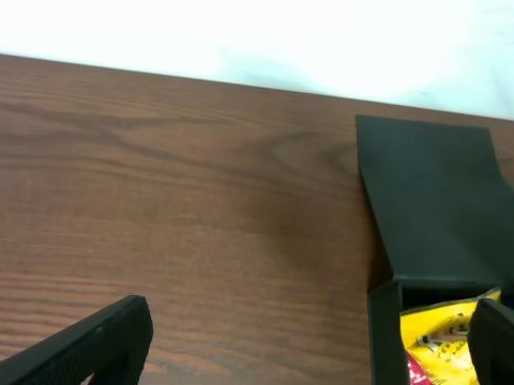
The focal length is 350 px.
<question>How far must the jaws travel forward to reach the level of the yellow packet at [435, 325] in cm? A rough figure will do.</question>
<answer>14 centimetres.</answer>
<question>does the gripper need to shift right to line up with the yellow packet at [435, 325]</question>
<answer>Yes.</answer>
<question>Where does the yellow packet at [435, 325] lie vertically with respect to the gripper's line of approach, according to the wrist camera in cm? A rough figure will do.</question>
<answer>Down by 16 centimetres.</answer>
